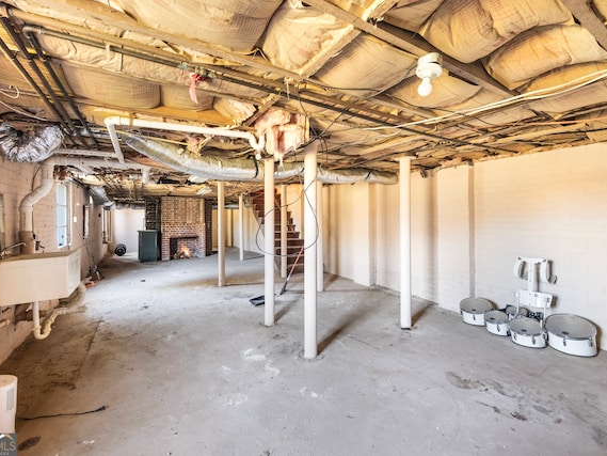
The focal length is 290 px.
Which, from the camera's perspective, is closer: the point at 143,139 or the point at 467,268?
the point at 143,139

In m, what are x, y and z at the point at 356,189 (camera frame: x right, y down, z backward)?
(1.08, -0.80, -6.01)

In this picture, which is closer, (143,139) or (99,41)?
(99,41)

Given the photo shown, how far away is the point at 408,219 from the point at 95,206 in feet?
27.9

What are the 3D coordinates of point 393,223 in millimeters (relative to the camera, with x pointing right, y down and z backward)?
(1654, -83, -5459)

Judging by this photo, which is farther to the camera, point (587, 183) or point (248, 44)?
point (587, 183)

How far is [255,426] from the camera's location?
6.25ft

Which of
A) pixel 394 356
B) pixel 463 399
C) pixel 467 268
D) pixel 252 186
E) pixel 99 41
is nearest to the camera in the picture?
pixel 99 41

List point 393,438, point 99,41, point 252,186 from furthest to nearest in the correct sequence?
point 252,186
point 393,438
point 99,41

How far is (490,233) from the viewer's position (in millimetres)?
4039

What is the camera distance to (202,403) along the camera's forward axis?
83.6 inches

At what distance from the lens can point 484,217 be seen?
161 inches

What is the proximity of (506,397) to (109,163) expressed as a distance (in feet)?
15.7

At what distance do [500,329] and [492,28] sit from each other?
3278mm

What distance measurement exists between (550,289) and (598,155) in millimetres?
1526

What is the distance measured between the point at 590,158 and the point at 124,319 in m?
5.84

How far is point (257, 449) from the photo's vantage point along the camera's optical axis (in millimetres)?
1723

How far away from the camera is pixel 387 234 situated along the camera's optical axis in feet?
18.3

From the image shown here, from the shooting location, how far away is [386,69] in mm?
1630

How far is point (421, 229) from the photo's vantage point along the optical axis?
4.97 metres

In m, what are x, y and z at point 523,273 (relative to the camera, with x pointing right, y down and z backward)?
(2.65, 0.55, -3.62)

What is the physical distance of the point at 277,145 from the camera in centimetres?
248

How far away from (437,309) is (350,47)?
4.07 m
